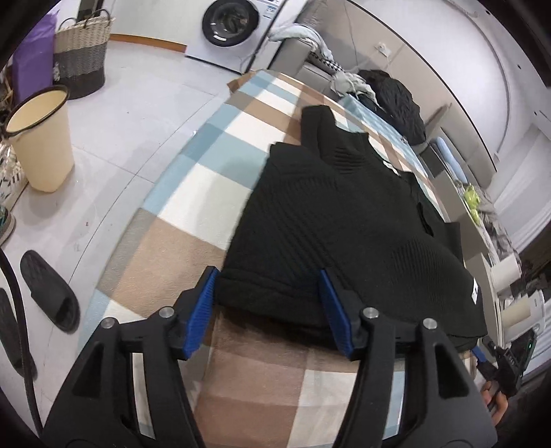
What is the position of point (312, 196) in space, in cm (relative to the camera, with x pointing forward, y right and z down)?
(15.5, 3.1, -1.5)

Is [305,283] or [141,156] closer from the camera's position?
[305,283]

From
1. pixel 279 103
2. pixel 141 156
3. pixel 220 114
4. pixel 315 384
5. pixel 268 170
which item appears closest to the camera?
pixel 315 384

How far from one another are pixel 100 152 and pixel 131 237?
75.8 centimetres

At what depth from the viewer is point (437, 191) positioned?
0.826 metres

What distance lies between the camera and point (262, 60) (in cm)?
126.0

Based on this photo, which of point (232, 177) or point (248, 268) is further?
point (232, 177)

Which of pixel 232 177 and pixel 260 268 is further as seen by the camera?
pixel 232 177

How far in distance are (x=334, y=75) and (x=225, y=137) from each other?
4.719 feet

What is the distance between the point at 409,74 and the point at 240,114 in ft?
7.534

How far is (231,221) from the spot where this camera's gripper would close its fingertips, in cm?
4.7

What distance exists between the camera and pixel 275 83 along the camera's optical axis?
1.202 ft

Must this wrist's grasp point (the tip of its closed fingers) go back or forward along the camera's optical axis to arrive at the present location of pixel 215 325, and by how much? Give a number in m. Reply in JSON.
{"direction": "back", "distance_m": 0.022}

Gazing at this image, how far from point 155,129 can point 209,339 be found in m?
0.902

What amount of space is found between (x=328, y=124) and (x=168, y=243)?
265mm

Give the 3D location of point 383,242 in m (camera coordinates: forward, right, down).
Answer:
(0.160, 0.094, 0.022)

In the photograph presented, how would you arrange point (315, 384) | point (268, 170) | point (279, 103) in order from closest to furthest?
point (315, 384), point (268, 170), point (279, 103)

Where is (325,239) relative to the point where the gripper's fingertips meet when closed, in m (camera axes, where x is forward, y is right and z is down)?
(0.007, 0.037, -0.019)

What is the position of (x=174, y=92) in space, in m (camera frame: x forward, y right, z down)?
(0.952, -0.535, -0.692)

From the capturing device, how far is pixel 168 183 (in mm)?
144

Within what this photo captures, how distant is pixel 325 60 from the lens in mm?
1224

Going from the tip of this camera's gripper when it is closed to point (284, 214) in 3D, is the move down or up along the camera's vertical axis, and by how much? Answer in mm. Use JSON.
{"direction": "up", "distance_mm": 36}

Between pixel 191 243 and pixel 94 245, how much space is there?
1.750ft

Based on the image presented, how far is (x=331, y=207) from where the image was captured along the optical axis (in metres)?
0.156

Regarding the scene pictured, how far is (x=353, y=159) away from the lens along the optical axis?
263 millimetres

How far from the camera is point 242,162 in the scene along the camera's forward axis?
192 millimetres

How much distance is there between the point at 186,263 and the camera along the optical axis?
120mm
